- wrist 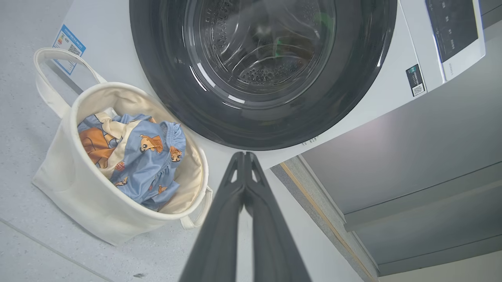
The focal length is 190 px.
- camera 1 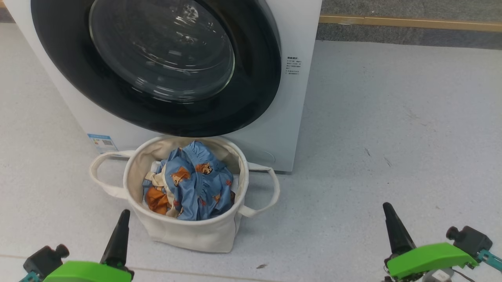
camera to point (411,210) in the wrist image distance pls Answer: 160.7 centimeters
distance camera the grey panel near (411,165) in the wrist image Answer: 153.5 centimeters
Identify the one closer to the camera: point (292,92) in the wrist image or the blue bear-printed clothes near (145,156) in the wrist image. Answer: the blue bear-printed clothes near (145,156) in the wrist image
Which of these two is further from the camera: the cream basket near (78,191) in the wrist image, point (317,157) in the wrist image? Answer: point (317,157) in the wrist image
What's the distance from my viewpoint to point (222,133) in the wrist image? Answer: 47.4 centimeters
